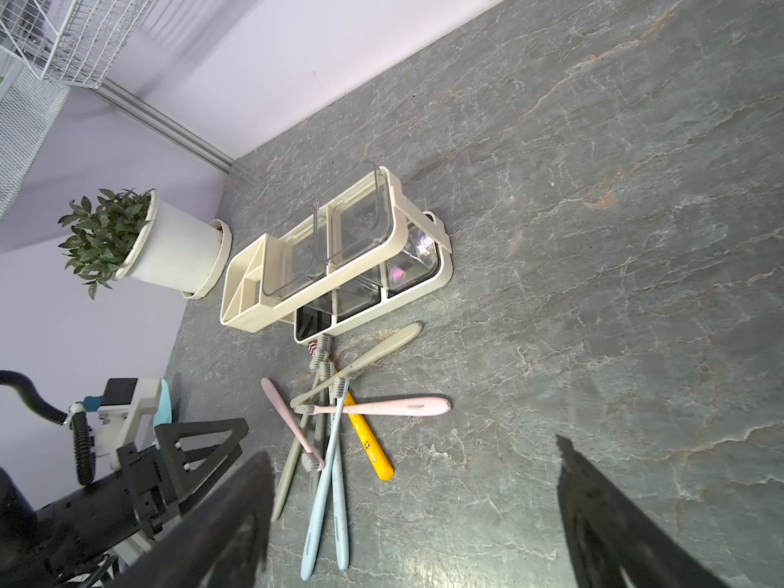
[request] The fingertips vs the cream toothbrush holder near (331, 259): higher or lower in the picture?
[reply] In the picture, the fingertips appear lower than the cream toothbrush holder near (331, 259).
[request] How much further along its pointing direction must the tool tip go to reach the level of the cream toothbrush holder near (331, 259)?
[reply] 203 mm along the approach axis.
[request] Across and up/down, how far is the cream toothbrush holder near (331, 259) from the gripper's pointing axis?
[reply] Move the gripper 73 mm left and 21 mm down.
